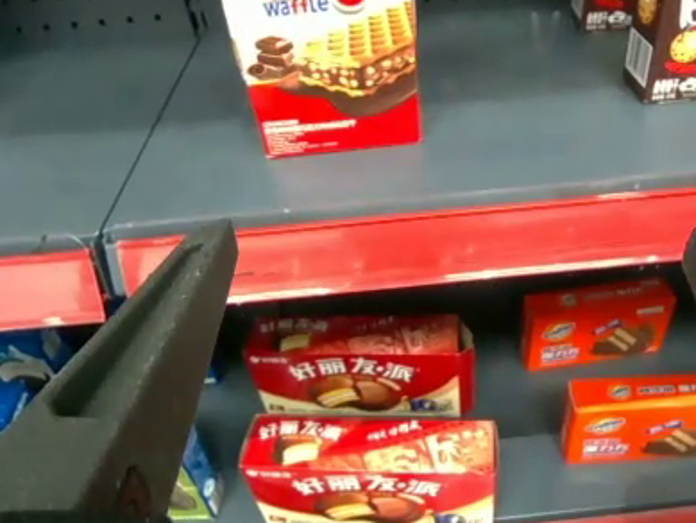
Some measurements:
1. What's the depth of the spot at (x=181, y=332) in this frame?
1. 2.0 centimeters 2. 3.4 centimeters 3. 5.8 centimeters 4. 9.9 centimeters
4
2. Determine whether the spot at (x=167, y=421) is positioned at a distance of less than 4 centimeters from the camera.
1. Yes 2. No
2
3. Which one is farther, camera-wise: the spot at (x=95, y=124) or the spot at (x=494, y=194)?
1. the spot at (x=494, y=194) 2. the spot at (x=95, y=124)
2
